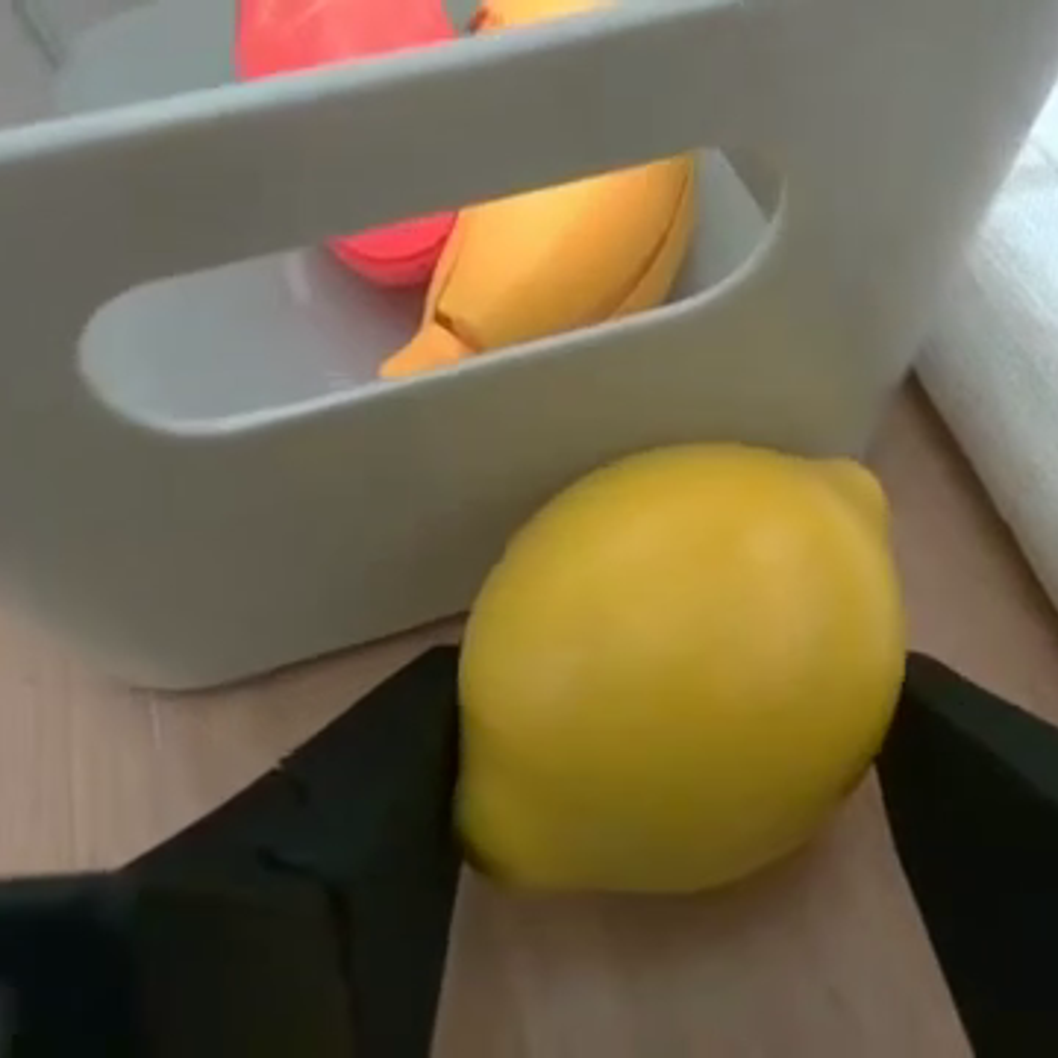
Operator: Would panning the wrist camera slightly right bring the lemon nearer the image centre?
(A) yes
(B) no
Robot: A
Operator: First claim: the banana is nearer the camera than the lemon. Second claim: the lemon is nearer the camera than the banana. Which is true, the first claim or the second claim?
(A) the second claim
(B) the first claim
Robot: A
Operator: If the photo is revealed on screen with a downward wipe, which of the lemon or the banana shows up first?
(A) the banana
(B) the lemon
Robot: A
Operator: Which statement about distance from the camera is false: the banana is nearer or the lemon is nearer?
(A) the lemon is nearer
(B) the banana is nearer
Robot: B
